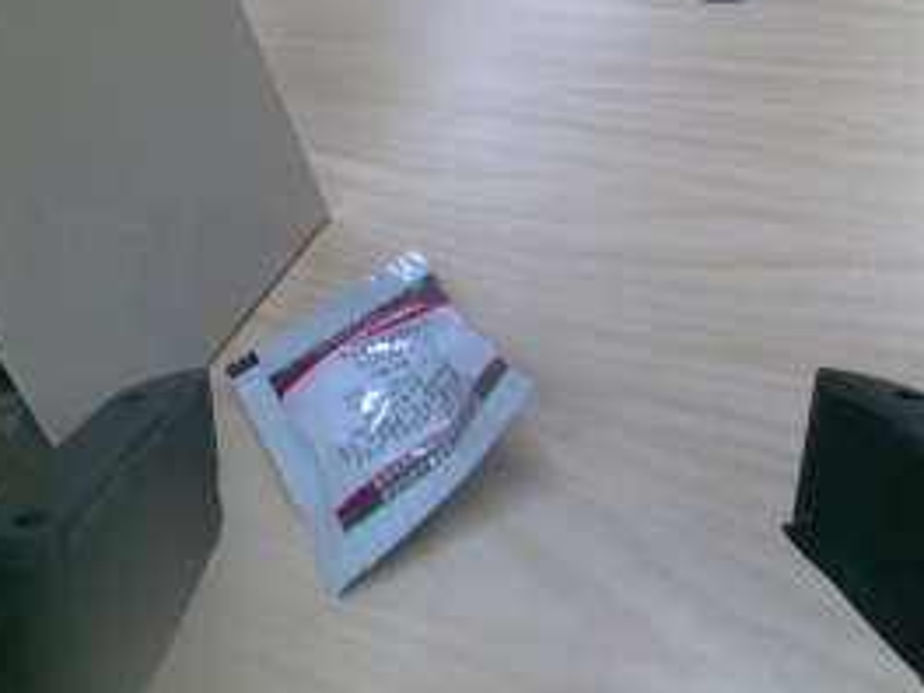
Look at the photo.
Q: With x increasing rightward, is the step dx from the image centre to the box near (47, 155) positive?
A: no
Q: If each half of the frame held a separate inventory, which half's inventory, left or right, would contain the box near (47, 155)?
A: left
